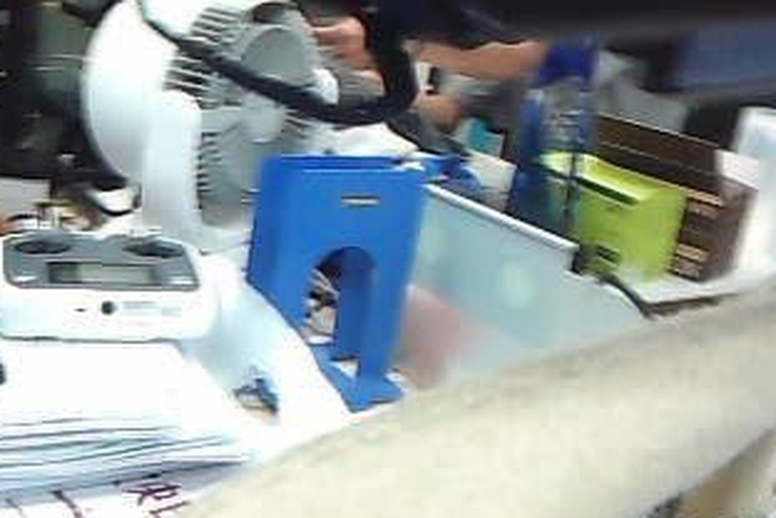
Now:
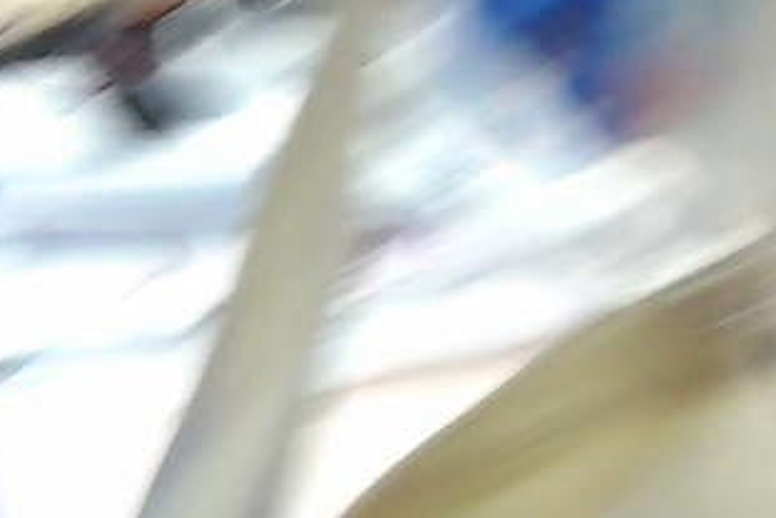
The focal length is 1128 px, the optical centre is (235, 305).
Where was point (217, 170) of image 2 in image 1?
out of view
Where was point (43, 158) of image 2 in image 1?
out of view
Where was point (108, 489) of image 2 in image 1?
out of view
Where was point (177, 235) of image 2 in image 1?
out of view
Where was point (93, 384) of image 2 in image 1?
out of view
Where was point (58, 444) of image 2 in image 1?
out of view
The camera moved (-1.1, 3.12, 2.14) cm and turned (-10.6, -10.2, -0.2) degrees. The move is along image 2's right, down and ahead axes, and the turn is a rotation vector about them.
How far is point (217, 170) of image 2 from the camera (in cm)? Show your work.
Same point in image 1: out of view, so can't triangulate
Depth by eye ≈ 72.0 cm
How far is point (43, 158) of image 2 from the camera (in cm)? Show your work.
Same point in image 1: out of view, so can't triangulate
Depth by eye ≈ 72.9 cm
